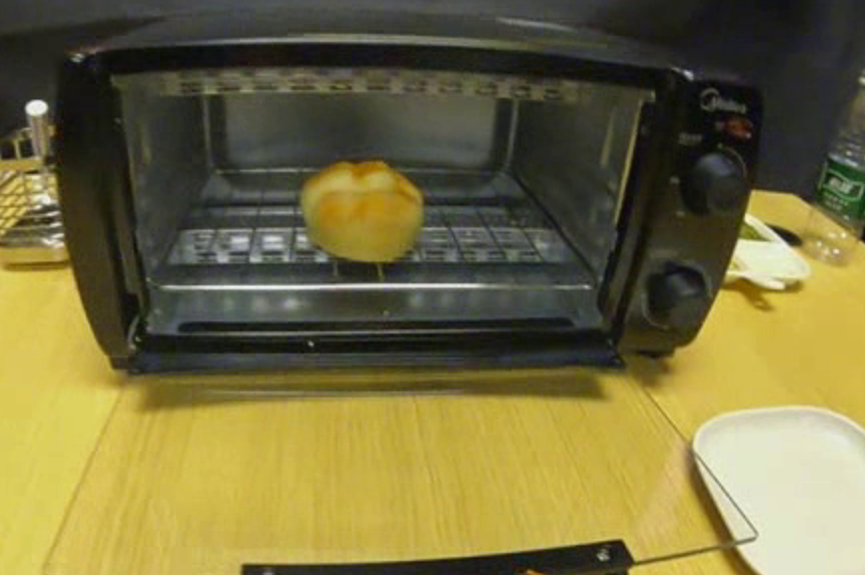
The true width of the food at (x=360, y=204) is 7 centimetres.
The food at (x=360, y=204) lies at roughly 34 centimetres from the camera.
